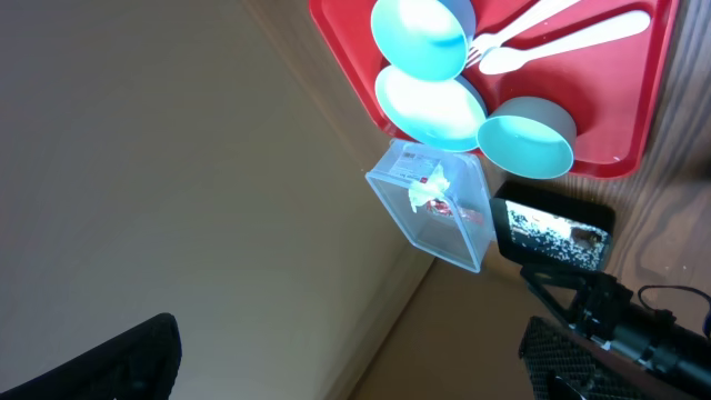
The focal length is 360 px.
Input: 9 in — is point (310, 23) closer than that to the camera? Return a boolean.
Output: false
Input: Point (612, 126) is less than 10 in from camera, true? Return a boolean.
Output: false
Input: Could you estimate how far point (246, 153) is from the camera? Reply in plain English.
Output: It's roughly 27.1 in from the lens.
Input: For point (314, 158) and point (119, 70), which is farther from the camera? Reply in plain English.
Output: The more distant is point (314, 158).
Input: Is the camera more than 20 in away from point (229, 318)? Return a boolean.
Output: true
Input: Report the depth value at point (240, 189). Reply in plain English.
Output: Somewhere near 27.4 in.
